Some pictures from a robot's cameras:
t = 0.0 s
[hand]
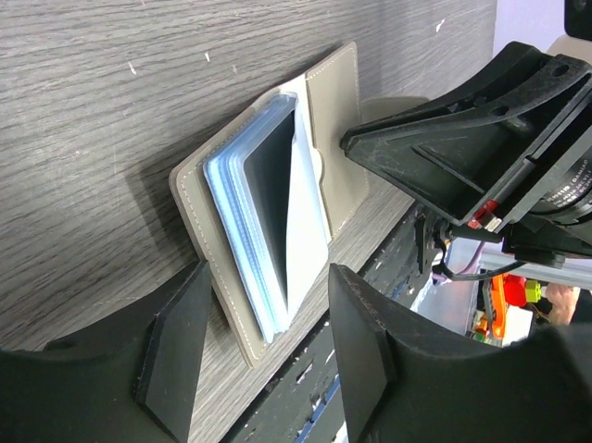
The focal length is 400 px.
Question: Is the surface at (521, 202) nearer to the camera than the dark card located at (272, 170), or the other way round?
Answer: dark card located at (272, 170)

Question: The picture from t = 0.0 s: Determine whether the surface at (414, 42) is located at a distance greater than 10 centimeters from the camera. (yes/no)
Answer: Yes

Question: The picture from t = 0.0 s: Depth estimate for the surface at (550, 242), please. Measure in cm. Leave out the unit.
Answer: 39.8

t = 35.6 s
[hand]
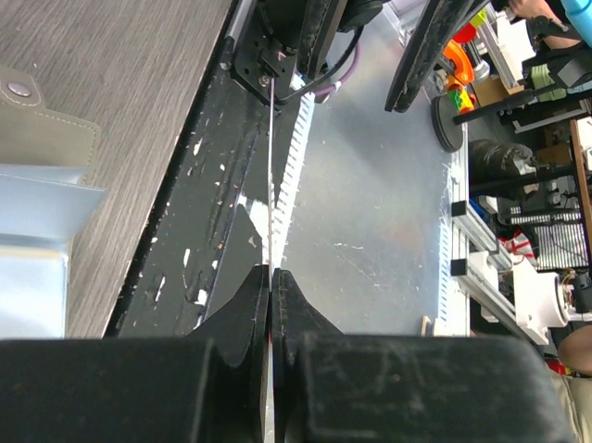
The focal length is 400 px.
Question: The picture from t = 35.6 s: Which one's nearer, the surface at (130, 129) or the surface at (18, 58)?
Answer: surface at (18, 58)

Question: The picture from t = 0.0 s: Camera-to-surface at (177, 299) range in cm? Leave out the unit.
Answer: 10.1

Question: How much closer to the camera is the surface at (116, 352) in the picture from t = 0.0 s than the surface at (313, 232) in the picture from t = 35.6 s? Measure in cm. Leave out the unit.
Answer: 36.4

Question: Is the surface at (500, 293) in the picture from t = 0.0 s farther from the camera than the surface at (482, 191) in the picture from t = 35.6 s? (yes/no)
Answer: No

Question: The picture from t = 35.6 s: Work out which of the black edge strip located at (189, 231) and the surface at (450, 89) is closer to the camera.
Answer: black edge strip located at (189, 231)

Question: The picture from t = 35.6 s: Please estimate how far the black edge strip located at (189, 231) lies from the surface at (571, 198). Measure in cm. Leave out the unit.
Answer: 362.2

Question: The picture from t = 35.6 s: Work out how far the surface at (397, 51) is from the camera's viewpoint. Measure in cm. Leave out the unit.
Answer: 69.1

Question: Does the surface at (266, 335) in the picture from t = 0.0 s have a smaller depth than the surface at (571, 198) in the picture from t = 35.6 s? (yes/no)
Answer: Yes

